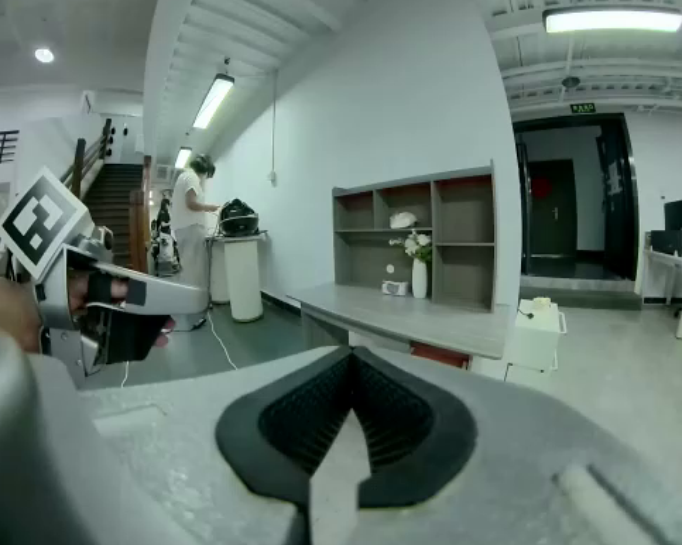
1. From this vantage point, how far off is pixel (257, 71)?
170 cm
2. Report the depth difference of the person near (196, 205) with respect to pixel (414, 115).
90 cm
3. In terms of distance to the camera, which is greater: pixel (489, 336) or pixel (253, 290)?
pixel (253, 290)
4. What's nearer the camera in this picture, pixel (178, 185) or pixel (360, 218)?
pixel (360, 218)
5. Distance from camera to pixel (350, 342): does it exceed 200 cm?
nope
